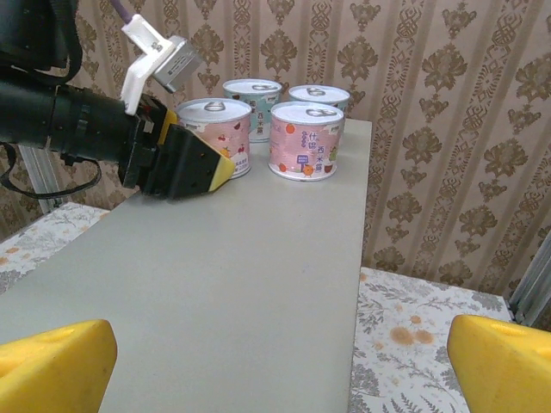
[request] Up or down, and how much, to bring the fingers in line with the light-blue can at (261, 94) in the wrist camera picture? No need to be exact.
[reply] up by 2cm
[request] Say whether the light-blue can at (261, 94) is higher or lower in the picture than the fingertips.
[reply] higher
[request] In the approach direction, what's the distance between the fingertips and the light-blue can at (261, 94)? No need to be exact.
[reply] 35cm
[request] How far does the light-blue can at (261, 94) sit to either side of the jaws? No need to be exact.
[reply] left by 2cm
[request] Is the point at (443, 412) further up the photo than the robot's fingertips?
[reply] no
